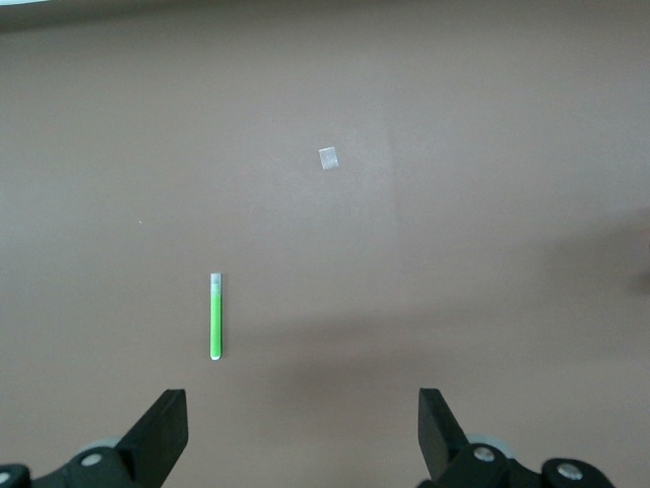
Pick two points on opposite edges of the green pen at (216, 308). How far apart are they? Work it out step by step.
Actual size ≈ 12.7 cm
Endpoints: (216, 273), (216, 359)
Size in pixels = 359 − 273 = 86 px
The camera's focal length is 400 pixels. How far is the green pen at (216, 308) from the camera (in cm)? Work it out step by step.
Depth = focal length × actual size ÷ size in pixels = 400 × 12.7 ÷ 86 = 59.1 cm
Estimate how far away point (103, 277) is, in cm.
58.4
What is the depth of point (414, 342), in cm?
57.2
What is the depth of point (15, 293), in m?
0.59
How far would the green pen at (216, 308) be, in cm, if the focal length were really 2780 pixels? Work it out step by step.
Depth = focal length × actual size ÷ size in pixels = 2780 × 12.7 ÷ 86 = 410.5 cm
